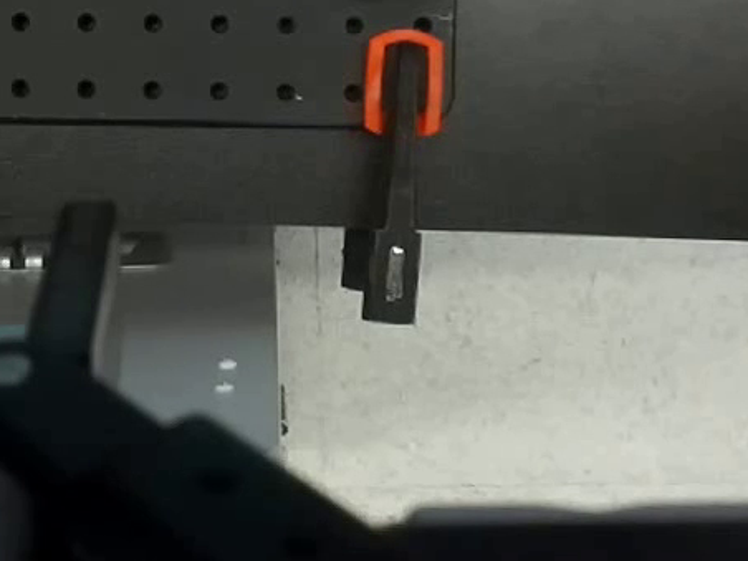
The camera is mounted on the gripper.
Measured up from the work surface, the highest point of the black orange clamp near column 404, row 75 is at 4.4 centimetres.
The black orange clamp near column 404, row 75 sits 44.4 centimetres from the camera.
